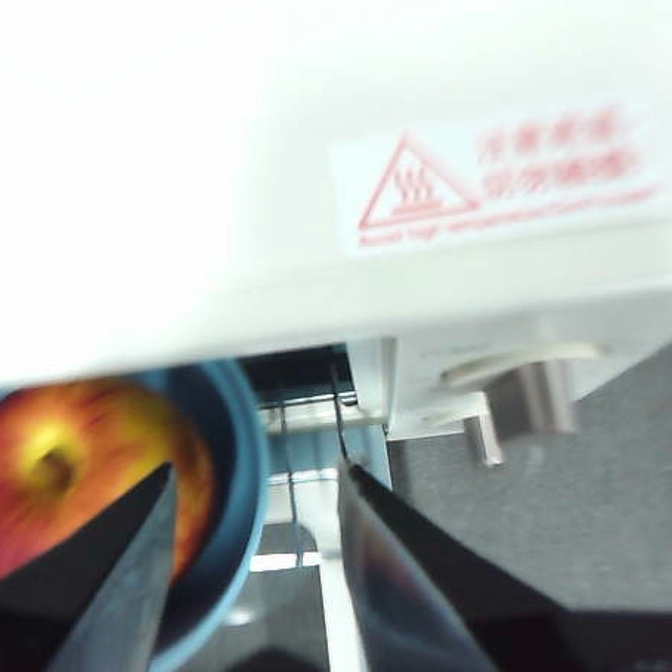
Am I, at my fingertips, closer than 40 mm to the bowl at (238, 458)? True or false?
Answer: False
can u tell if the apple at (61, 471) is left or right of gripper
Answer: To reach the apple at (61, 471), the hand has to go left.
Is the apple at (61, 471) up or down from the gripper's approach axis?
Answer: To aim directly at the apple at (61, 471), the end effector must shift, in its own frame, down.
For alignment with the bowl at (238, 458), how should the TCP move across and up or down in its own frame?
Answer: Aligning the claw with the bowl at (238, 458) in the gripper's frame takes 0.7 cm to the left and 3.3 cm down.
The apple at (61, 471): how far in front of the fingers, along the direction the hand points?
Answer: The gripper's remaining advance to be level with the apple at (61, 471) is 4.4 cm.
